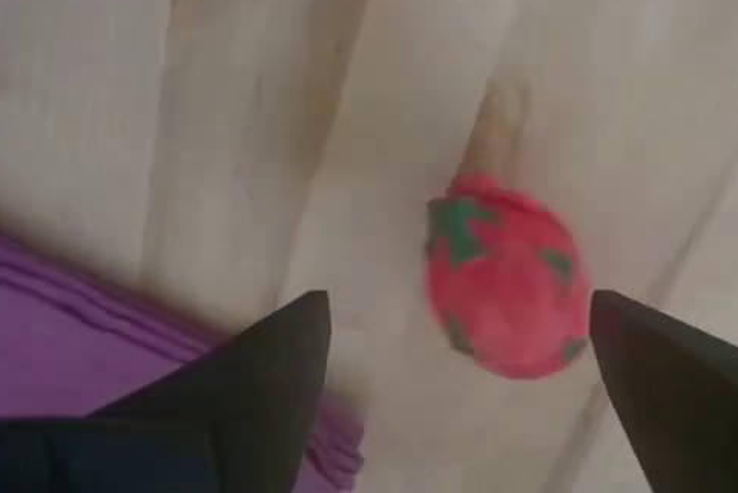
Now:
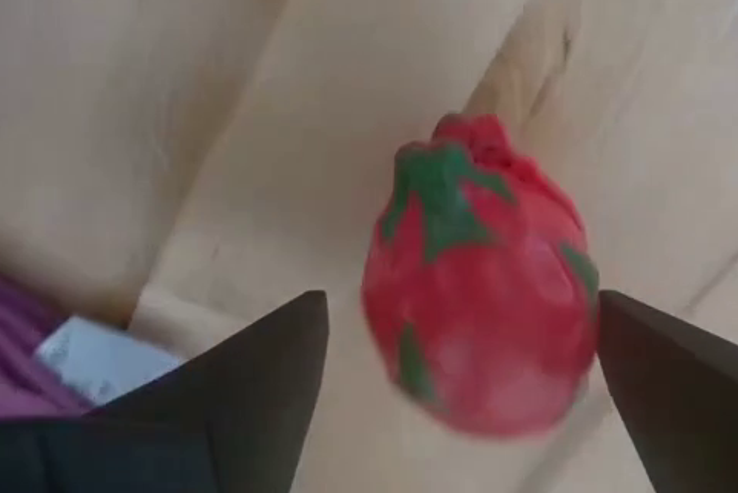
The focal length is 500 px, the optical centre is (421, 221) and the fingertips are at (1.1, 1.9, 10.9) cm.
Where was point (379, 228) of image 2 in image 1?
[426, 249]
